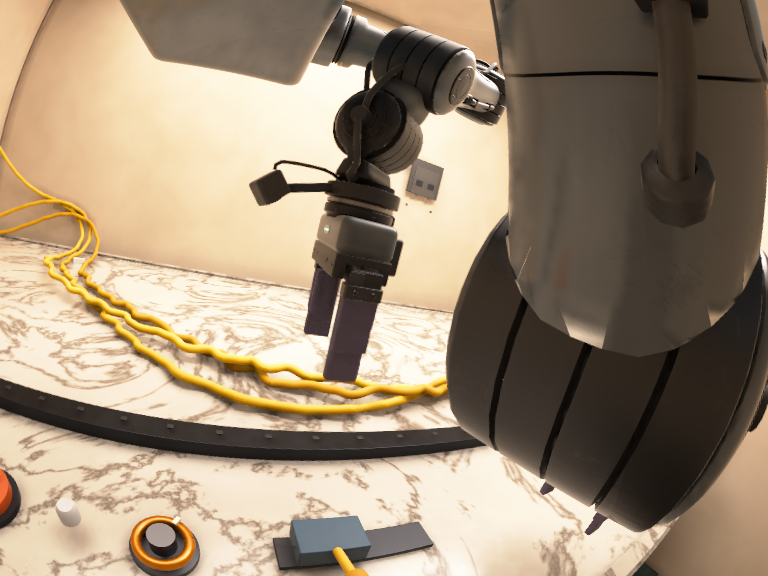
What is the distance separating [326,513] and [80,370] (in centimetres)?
58.7

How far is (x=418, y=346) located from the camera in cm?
133.7

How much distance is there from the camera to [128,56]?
3.813ft

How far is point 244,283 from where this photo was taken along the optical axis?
161.1 cm

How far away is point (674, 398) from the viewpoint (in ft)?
0.146

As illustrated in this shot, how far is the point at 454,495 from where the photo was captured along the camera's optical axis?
50.8cm

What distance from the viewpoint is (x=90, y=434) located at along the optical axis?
357 millimetres

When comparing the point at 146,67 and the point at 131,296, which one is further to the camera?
the point at 146,67

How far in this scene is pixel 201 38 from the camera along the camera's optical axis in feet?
0.649

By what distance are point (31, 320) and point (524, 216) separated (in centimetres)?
110.1

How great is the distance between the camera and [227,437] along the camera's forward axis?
18.70 inches

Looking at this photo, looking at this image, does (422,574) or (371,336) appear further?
(371,336)

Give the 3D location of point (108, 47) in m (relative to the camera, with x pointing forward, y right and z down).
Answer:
(1.084, -1.560, -1.362)

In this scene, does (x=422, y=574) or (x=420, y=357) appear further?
(x=420, y=357)

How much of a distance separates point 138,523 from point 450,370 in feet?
1.417

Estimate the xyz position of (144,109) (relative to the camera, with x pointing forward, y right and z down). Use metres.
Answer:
(1.306, -1.291, -0.962)

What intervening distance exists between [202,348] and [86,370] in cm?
29.8

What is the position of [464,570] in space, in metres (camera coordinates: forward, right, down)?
(0.340, 0.111, 0.391)

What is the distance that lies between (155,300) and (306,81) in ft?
4.605

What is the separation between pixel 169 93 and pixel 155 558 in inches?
77.61

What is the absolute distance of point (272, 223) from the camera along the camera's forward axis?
1.758 m

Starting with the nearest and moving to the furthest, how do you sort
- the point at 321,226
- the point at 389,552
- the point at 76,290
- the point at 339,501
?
the point at 321,226 < the point at 389,552 < the point at 339,501 < the point at 76,290

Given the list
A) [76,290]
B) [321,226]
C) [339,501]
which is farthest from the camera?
[76,290]
